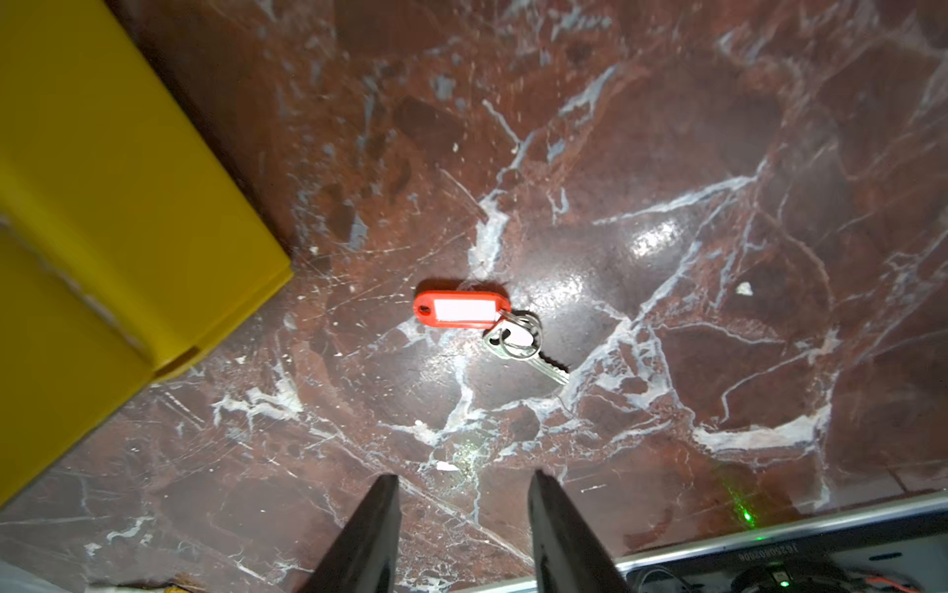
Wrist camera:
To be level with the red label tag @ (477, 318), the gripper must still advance 8.3 cm.
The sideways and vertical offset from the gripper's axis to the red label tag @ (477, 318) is 0.6 cm right and 0.5 cm up.
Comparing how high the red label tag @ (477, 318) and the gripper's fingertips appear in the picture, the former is higher.
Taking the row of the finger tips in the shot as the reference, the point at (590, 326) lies above it.
